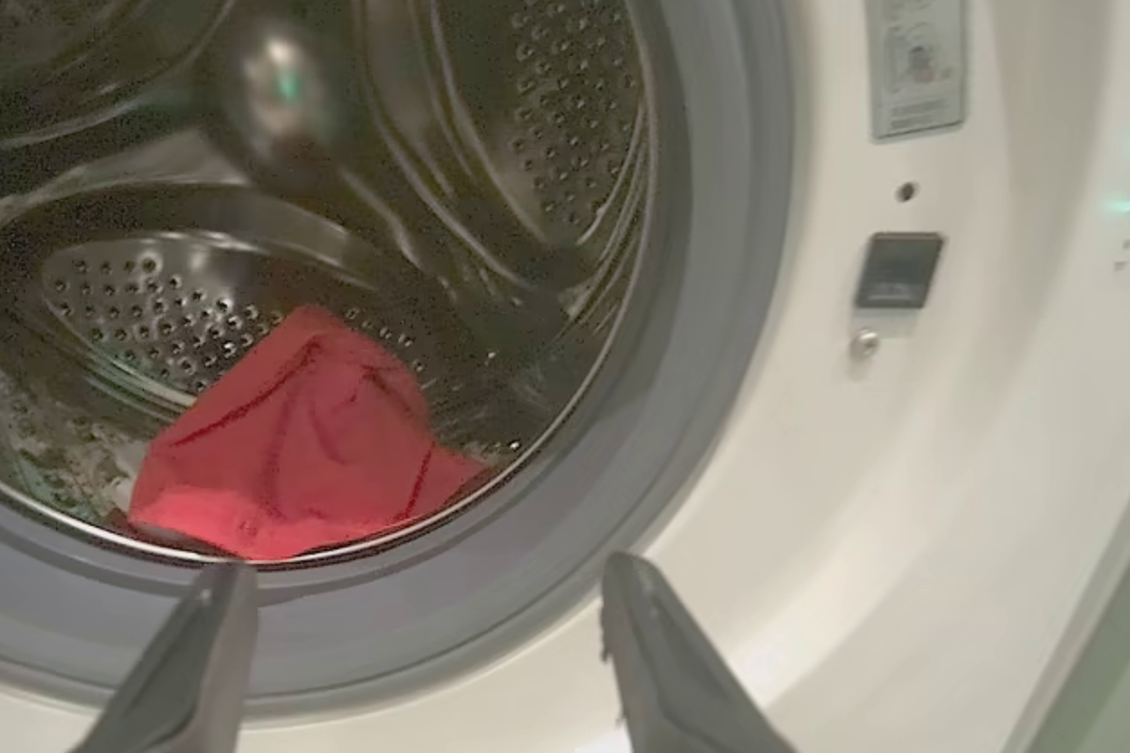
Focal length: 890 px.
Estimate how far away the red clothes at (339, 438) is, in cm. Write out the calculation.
Actual span ≈ 13.1 cm
Edges: (217, 551), (412, 372)
Span in pixels = √((412 - 217)² + (551 - 372)²) = 265 px
Depth = focal length × actual span / span in pixels = 890 × 13.1 / 265 = 44.0 cm
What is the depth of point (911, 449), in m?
0.28
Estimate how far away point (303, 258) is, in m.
0.59
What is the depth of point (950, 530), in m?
0.28
